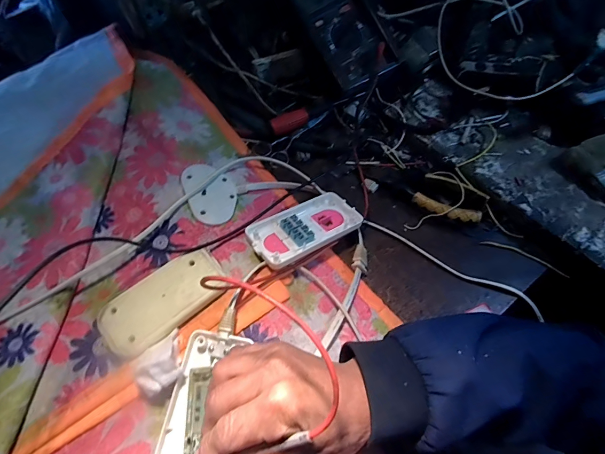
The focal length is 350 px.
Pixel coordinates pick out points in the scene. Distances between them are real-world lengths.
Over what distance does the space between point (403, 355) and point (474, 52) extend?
0.437 m

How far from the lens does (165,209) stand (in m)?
0.382

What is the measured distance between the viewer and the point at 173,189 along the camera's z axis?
1.280ft

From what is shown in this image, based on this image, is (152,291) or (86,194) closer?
(152,291)

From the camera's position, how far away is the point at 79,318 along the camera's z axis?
0.326 metres

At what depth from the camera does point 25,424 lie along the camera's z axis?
275 mm

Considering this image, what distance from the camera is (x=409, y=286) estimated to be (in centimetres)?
38.9

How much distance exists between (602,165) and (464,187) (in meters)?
0.164

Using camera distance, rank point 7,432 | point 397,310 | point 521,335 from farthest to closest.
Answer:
point 397,310 → point 521,335 → point 7,432

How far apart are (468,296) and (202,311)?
0.281 metres

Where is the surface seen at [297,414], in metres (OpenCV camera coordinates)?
(-0.003, 0.118, 0.223)

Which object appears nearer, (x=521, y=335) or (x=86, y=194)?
(x=521, y=335)

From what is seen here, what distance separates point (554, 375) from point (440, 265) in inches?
5.72

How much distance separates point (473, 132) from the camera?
0.473 m

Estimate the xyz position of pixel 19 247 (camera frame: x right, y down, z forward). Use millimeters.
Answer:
(-279, 20, 349)

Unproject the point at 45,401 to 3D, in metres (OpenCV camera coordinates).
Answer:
(-0.208, 0.142, 0.287)

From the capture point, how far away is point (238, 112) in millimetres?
502

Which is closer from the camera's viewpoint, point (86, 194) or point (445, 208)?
point (86, 194)

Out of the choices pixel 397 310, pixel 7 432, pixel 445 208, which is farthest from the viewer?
pixel 445 208

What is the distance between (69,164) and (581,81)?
0.639m

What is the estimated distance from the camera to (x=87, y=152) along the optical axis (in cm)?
39.7

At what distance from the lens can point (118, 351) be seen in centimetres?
30.6

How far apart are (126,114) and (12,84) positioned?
199mm
